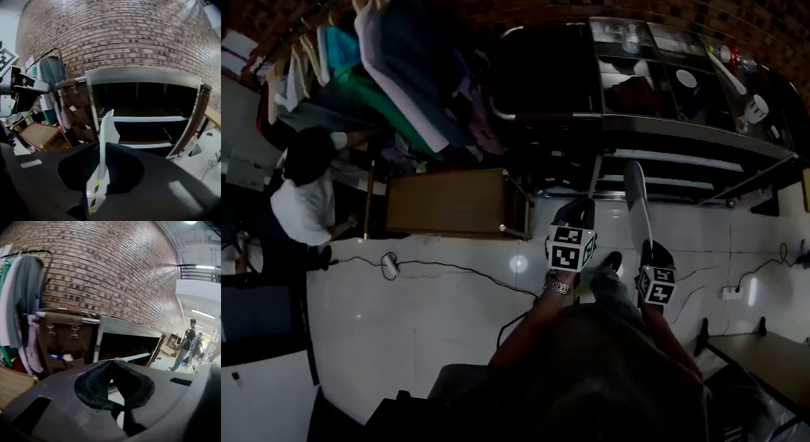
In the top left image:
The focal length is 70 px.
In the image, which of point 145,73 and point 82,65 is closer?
point 145,73

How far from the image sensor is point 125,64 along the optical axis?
69.1 centimetres

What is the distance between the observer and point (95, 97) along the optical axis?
39.4 centimetres

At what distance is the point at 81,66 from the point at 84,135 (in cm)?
84.4

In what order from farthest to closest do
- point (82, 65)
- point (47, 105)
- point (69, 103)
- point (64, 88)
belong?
point (82, 65)
point (47, 105)
point (69, 103)
point (64, 88)

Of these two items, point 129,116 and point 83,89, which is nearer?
point 83,89

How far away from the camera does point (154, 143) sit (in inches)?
21.59

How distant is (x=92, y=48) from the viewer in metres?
0.63

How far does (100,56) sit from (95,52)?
8.4cm

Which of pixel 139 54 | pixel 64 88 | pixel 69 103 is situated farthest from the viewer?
pixel 139 54

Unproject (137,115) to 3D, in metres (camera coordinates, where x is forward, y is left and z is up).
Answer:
(0.465, -0.191, -0.037)

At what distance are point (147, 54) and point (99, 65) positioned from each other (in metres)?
0.59

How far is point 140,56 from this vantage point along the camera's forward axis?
24.60 inches

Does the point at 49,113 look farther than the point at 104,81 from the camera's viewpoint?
Yes

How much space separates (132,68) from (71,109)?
42.4 cm

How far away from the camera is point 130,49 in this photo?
0.60 metres

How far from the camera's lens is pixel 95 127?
1.537 feet

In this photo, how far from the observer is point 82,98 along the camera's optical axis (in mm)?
416

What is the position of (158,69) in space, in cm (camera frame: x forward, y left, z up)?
(26.3, -23.7, 19.7)

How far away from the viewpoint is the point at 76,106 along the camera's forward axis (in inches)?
17.58

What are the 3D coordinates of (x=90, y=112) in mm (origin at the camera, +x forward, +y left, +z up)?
(460, 142, -18)

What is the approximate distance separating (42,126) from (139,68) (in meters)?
1.05

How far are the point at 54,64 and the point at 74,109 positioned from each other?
25.57 inches
